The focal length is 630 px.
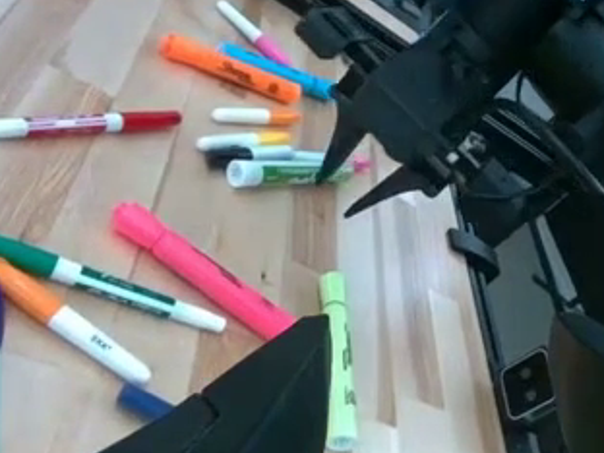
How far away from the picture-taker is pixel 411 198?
0.575m

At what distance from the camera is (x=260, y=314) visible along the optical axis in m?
0.361

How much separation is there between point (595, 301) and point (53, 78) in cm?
248.9

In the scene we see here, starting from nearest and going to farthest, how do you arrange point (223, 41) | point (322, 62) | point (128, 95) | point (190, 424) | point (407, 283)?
point (190, 424) → point (128, 95) → point (407, 283) → point (223, 41) → point (322, 62)

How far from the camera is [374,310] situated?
44.1cm

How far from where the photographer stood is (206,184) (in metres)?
0.429

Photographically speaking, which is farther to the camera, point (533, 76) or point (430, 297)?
point (430, 297)

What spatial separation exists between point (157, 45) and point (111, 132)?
12.4cm

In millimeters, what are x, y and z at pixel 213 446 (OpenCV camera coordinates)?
(-8, 22, 63)

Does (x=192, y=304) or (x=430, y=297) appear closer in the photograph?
(x=192, y=304)

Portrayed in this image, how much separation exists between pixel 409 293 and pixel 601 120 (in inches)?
8.58

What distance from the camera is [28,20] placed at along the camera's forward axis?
43.7 cm

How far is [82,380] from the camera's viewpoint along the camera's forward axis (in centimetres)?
29.6

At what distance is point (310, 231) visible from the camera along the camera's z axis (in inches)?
18.16

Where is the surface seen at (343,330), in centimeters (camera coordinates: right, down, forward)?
(2.7, 6.4, 38.6)

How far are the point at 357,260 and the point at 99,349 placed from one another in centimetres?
21.7

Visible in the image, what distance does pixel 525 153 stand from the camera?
0.795 m

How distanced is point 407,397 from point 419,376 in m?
0.024

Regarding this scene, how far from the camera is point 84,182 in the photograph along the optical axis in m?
0.373

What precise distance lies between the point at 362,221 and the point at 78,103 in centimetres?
22.2

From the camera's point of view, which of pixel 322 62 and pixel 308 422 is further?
pixel 322 62

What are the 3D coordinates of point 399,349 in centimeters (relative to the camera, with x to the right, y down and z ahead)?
(6.9, 8.5, 42.9)

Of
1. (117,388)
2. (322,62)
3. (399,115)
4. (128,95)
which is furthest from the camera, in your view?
(322,62)
